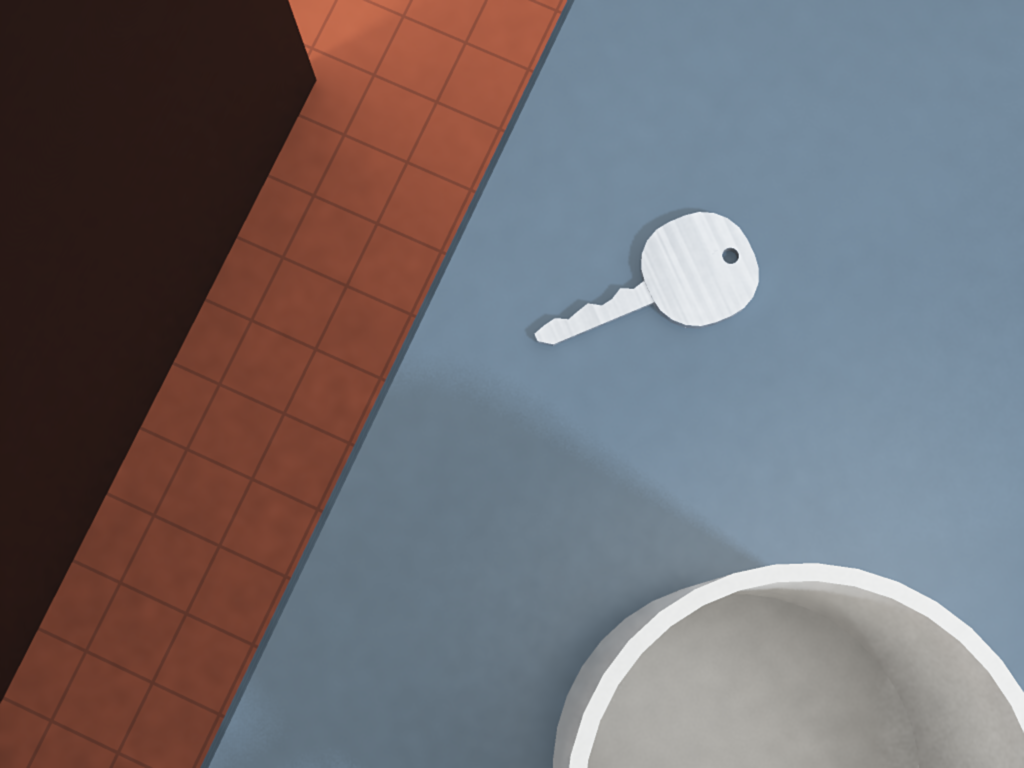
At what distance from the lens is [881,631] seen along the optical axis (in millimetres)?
280

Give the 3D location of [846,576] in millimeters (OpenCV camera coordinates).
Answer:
(58, 33, 240)

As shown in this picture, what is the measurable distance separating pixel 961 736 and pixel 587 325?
0.120 m

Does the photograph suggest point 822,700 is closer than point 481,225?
Yes

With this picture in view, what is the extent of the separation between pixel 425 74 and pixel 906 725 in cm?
87.3

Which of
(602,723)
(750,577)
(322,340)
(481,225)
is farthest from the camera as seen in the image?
(322,340)

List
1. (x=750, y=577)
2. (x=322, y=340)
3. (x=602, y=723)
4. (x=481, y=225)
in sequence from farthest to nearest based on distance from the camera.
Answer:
(x=322, y=340) > (x=481, y=225) > (x=602, y=723) > (x=750, y=577)

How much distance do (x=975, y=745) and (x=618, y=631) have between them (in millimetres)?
73

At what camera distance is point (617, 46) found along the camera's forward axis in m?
0.339

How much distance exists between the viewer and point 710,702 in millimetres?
307

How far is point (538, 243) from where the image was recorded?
330 mm

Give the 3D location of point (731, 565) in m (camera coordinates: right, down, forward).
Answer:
(0.050, 0.041, 0.316)

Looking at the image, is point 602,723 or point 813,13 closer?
point 602,723

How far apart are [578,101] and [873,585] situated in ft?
0.487

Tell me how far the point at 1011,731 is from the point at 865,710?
6.7cm

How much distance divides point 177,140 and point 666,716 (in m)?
0.665

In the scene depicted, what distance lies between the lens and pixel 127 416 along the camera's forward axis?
1014 mm

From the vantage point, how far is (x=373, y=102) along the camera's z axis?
1.099m

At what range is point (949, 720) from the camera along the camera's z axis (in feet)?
0.906

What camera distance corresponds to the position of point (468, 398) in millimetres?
323

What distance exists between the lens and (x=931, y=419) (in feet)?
1.057

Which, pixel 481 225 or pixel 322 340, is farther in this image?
pixel 322 340

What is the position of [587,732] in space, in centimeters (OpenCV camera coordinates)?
(1.3, 5.9, 23.6)
